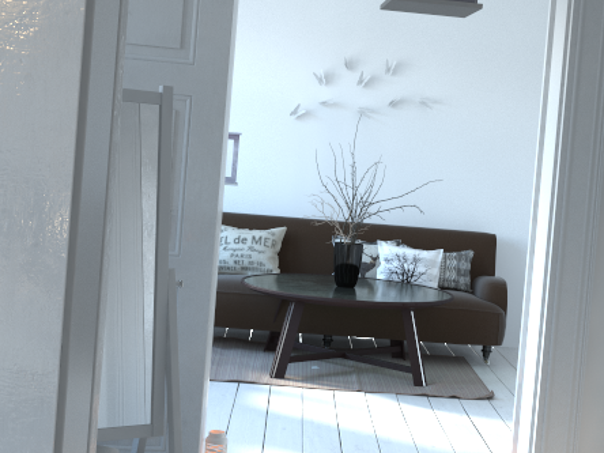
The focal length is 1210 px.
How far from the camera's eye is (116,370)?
388 centimetres

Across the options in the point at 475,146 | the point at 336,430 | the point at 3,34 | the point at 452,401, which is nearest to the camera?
the point at 3,34

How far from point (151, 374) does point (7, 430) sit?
240 cm

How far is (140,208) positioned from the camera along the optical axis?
393 centimetres

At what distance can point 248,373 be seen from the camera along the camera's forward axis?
6.99 meters

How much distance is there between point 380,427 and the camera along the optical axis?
589cm

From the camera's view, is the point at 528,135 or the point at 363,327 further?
the point at 528,135

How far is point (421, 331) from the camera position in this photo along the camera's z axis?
7714mm

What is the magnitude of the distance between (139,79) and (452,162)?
4466 millimetres

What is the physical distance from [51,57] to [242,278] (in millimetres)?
5912

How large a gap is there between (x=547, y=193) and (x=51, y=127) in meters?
3.42

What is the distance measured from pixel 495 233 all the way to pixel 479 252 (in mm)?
333

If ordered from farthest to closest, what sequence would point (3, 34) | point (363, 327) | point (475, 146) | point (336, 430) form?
point (475, 146) > point (363, 327) > point (336, 430) > point (3, 34)

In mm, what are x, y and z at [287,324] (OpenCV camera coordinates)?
(-79, 564, 6985)

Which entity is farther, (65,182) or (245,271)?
(245,271)

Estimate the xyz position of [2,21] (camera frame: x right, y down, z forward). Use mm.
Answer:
(-372, -256, 1526)

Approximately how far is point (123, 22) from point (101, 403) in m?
2.18

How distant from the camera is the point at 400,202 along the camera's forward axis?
865 cm

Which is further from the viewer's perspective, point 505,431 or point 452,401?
point 452,401

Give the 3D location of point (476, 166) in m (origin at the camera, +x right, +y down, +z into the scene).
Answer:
(1.26, -0.43, 8.64)

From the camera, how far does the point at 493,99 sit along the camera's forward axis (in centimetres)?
861

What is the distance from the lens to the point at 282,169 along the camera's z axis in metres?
8.63

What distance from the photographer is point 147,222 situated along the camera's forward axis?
13.0ft
